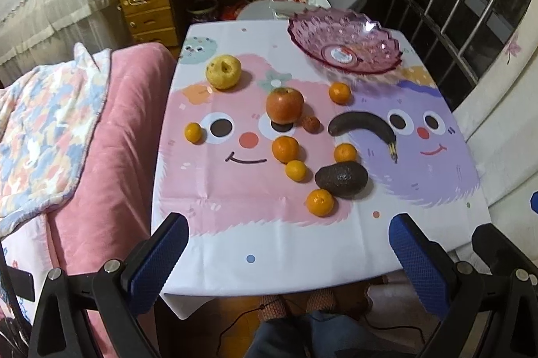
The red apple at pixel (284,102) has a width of 6.4 cm.
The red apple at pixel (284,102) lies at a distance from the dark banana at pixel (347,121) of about 12.2 cm.
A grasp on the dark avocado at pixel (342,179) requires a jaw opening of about 5.4 cm.
